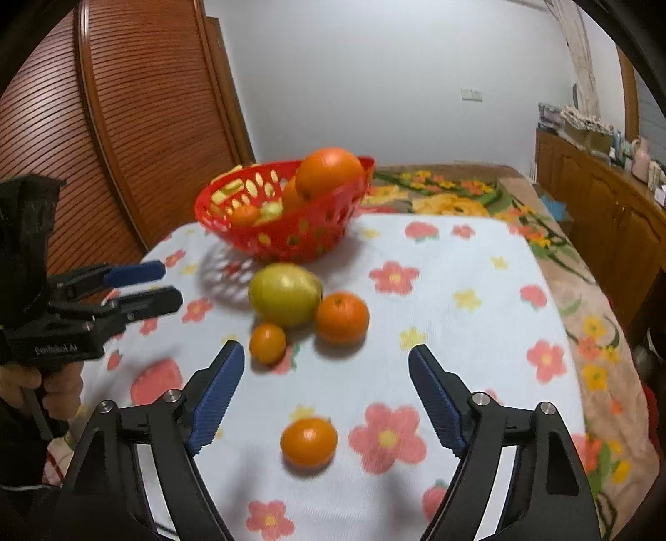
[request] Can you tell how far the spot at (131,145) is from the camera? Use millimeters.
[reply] Its depth is about 626 mm.
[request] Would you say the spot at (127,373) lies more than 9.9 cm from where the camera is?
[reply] yes
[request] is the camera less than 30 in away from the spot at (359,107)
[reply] no
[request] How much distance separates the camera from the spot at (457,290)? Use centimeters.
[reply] Approximately 23.6 cm.
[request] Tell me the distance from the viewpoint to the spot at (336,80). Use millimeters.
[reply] 1576 mm or so.
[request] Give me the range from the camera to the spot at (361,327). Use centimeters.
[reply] Roughly 20.1 cm from the viewpoint.
